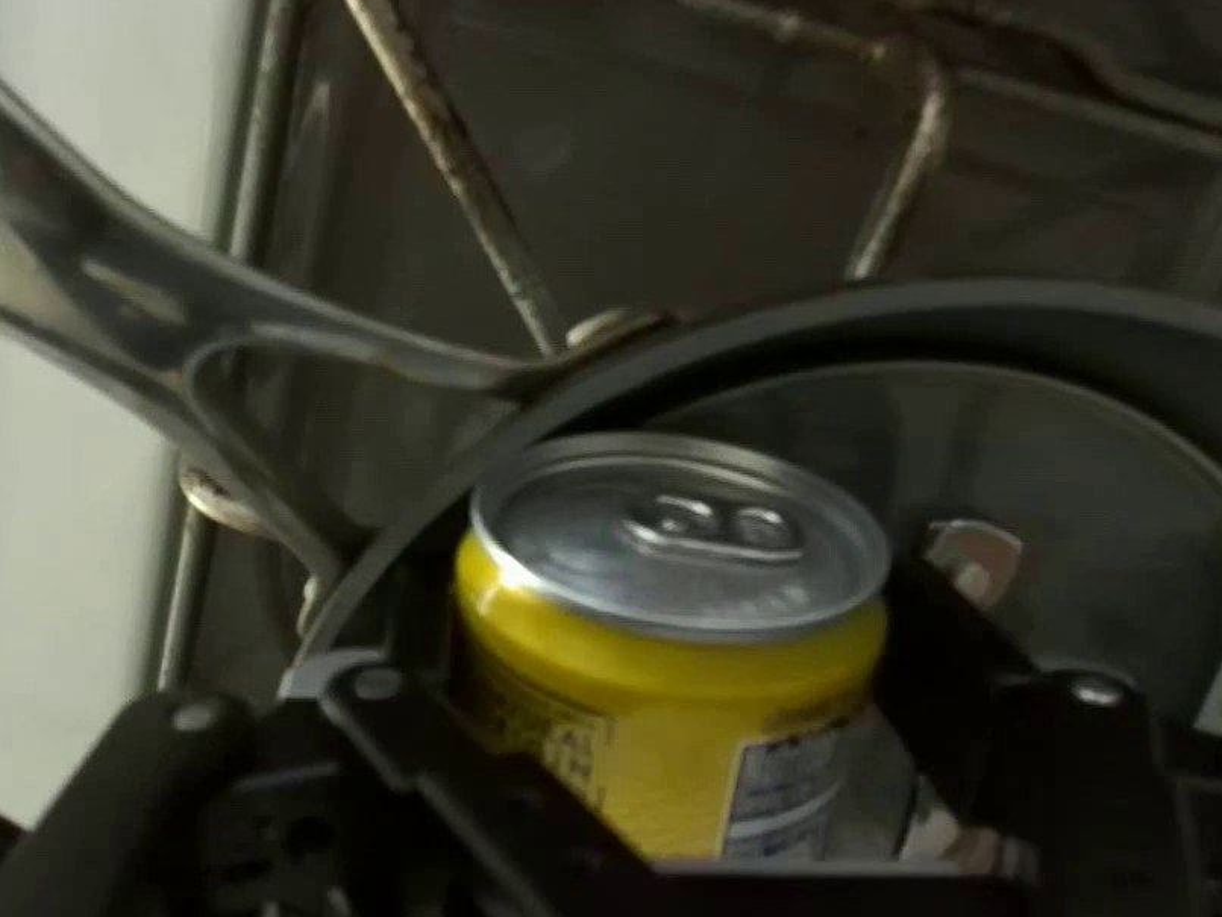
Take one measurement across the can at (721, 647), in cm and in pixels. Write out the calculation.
Actual span ≈ 5.1 cm
Opposite edges: (472, 674), (888, 630)
Apparent span = √((888 − 472)² + (674 − 630)²) = 418 px
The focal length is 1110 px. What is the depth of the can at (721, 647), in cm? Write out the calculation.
Depth = focal length × actual span ÷ apparent span = 1110 × 5.1 ÷ 418 = 13.5 cm
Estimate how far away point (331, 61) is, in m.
0.204
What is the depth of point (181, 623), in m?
0.254
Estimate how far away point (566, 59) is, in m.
0.206
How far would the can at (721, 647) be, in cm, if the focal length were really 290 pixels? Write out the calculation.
Depth = focal length × actual span ÷ apparent span = 290 × 5.1 ÷ 418 = 3.5 cm
